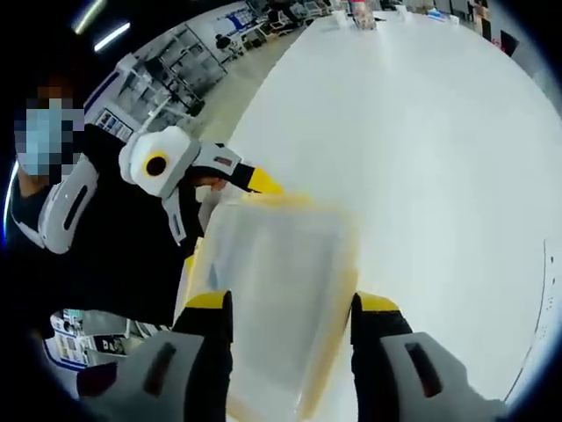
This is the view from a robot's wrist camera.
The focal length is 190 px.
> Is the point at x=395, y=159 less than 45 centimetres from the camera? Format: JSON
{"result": true}
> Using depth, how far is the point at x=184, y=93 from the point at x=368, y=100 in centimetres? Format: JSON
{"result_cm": 508.8}
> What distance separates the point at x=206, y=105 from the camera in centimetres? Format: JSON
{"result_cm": 312.6}
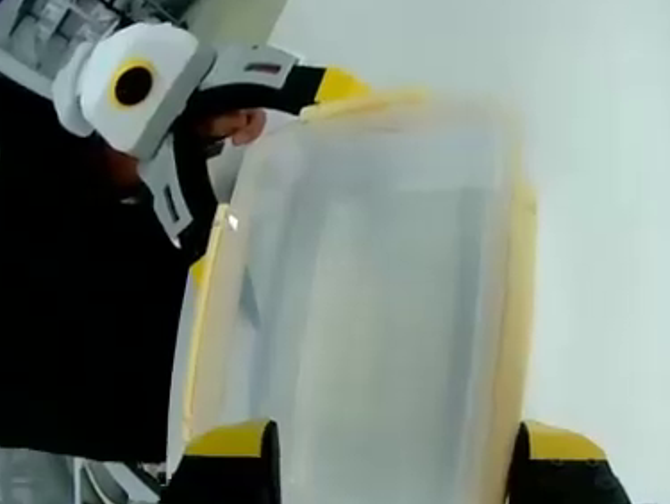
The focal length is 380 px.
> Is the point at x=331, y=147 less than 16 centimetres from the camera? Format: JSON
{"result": false}
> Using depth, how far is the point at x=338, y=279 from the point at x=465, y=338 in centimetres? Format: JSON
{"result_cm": 8.7}
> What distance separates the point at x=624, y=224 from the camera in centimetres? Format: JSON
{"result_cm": 14.9}
